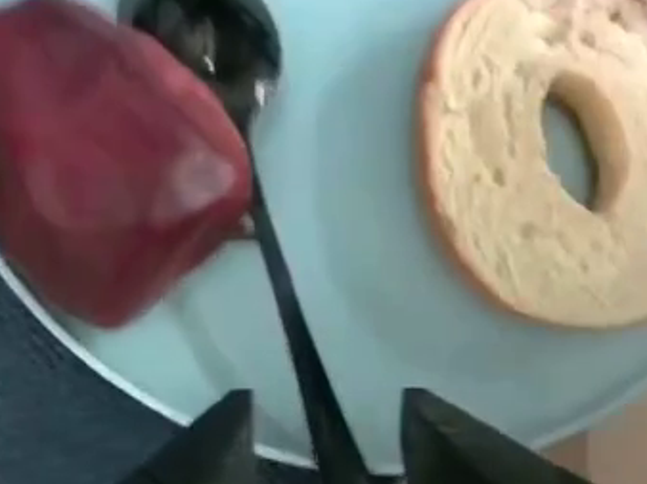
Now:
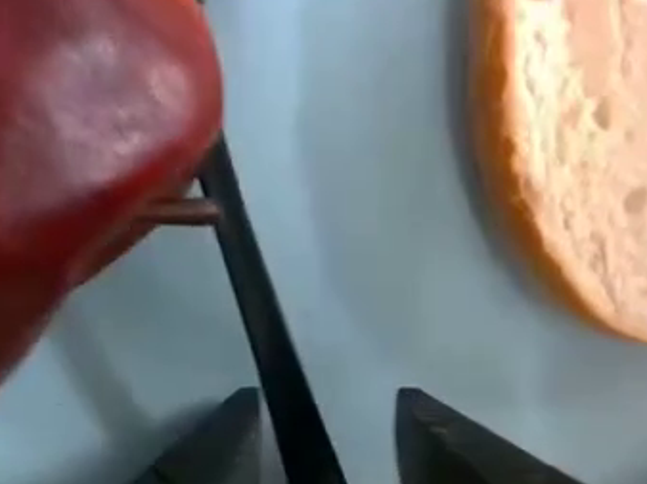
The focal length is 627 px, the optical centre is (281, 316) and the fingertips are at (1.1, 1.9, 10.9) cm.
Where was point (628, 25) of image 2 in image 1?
[513, 125]
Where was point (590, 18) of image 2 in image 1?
[486, 122]
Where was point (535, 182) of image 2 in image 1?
[451, 219]
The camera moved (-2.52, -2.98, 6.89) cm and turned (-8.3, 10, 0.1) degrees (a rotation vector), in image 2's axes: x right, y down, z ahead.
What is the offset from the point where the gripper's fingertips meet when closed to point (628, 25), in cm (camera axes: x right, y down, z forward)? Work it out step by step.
Same point in image 1: (513, 125)
Lens distortion: small
Corrected for the turn = (513, 125) rotated by (8.3, -10, -0.1) degrees = (404, 32)
Shift in x = 404 - 628 = -224 px
Pixels from centre = 404 - 281 = 123 px
Depth = (focal length * move right - pixels from centre * move ahead) / shift = (627 * (-2.52) - 123 * 6.89) / (-224) = (-1580.04 - 847.47) / (-224) = -2427.51 / (-224) = 10.8 cm
Right of the camera: about 6.1 cm
Down from the camera: about -5.1 cm
From the fingertips = (right, down, depth) - fingertips = (6.1, -5.1, 10.8) - (1.1, 1.9, 10.9) = (5.0, -7.0, -0.1) cm
Would the fingertips close on that exact spot? no
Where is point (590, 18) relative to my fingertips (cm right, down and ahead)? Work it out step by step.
Same point in image 1: (486, 122)
Lens distortion: small
Corrected for the turn = (486, 122) rotated by (8.3, -10, -0.1) degrees = (378, 27)
Shift in x = 378 - 590 = -212 px
Pixels from centre = 378 - 281 = 97 px
Depth = (focal length * move right - pixels from centre * move ahead) / shift = (627 * (-2.52) - 97 * 6.89) / (-212) = (-1580.04 - 668.33) / (-212) = -2248.37 / (-212) = 10.6 cm
Right of the camera = (x - centre x) * depth / focal length = (590 - 281) * 10.6 / 627 = 5.2 cm
Down from the camera = (y - centre y) * depth / focal length = (18 - 316) * 10.6 / 627 = -5.0 cm
From the fingertips = (right, down, depth) - fingertips = (5.2, -5.0, 10.6) - (1.1, 1.9, 10.9) = (4.1, -6.9, -0.3) cm
Would the fingertips close on that exact spot? no
